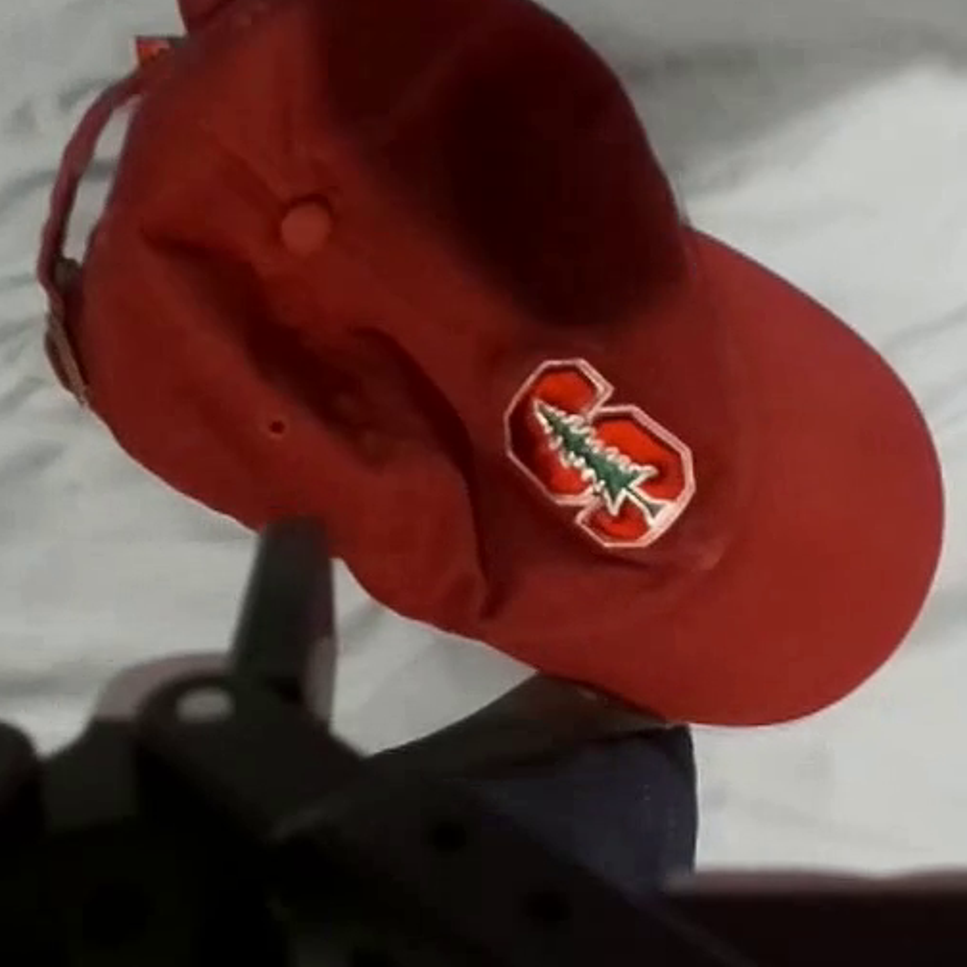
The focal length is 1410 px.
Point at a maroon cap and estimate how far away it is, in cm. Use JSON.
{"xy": [413, 319], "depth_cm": 38.2}
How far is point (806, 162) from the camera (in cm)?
39.6
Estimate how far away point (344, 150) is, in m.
0.345
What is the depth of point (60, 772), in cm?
11.4
